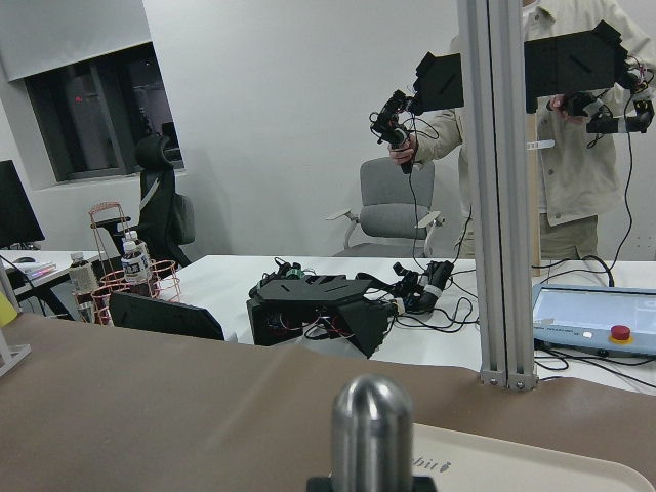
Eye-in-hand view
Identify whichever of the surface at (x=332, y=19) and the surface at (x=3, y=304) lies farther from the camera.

The surface at (x=332, y=19)

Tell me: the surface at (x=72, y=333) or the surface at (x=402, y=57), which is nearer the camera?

The surface at (x=72, y=333)

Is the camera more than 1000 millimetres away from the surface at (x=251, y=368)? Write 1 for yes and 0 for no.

0

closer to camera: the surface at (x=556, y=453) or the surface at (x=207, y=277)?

The surface at (x=556, y=453)

